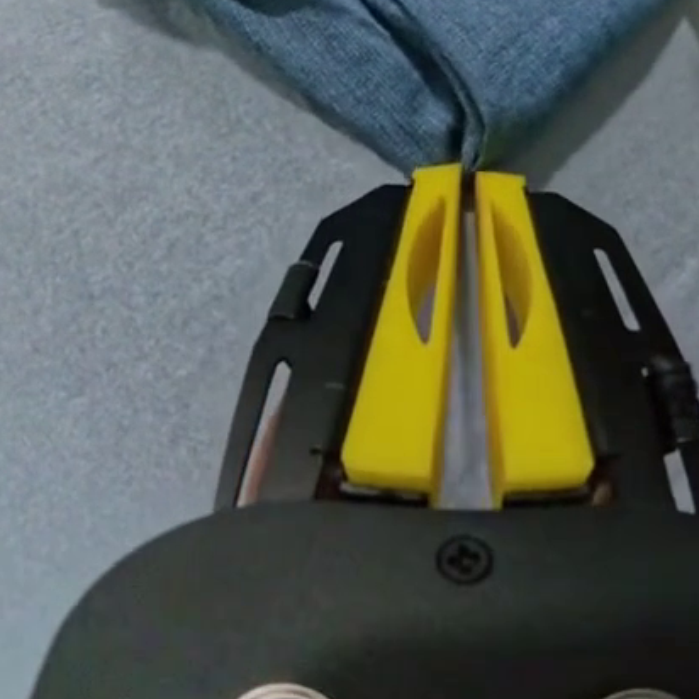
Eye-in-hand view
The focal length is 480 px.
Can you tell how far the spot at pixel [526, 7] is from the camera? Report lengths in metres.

Maybe 0.152 metres.

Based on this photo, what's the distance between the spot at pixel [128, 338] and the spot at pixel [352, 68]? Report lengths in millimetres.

Roughly 132 millimetres in a straight line.

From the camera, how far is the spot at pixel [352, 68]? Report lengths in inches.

Somewhere near 6.3 inches.

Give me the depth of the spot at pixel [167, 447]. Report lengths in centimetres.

It's 17.8 centimetres away.

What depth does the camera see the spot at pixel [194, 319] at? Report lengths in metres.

Its depth is about 0.176 metres.

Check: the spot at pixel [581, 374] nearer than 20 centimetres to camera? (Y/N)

Y

